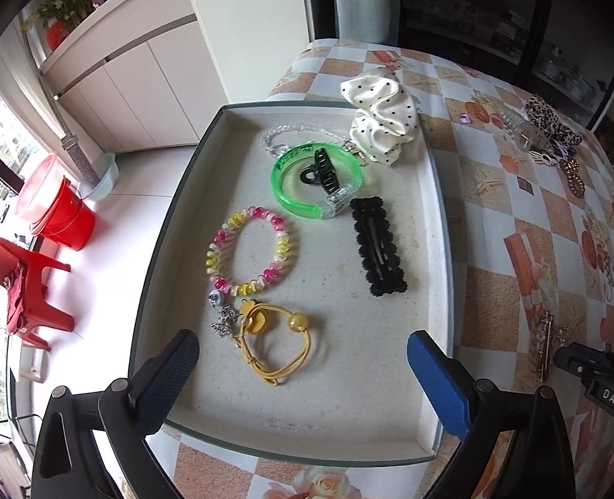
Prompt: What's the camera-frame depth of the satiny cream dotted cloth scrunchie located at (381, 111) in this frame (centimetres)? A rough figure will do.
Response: Looks like 17 centimetres.

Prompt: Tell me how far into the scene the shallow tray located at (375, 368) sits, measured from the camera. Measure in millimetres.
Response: The depth is 154 millimetres.

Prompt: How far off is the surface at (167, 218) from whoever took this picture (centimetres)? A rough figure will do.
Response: Its depth is about 18 centimetres.

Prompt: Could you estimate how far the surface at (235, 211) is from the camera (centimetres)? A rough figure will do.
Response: That's 21 centimetres.

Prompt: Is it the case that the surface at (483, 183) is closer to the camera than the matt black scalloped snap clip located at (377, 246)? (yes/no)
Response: no

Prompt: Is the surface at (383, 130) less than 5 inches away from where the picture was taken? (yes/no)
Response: no

